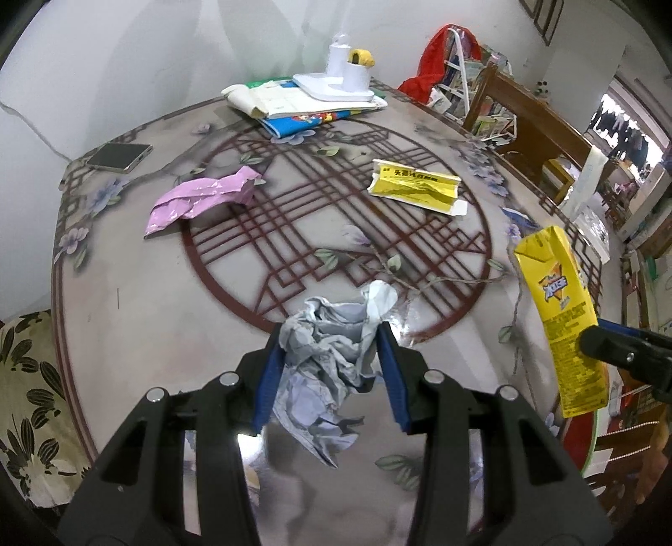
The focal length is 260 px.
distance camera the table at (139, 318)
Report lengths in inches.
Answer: Somewhere near 7.7 in.
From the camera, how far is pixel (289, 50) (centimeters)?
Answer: Somewhere near 49.7 cm.
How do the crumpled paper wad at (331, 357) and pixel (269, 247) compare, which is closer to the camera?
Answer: The crumpled paper wad at (331, 357), by the look of it.
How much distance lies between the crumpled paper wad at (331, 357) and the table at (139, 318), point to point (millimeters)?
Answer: Around 215 mm.
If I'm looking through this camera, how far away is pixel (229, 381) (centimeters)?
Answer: Maybe 7.2 cm.
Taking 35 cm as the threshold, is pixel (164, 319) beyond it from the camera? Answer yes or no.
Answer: no
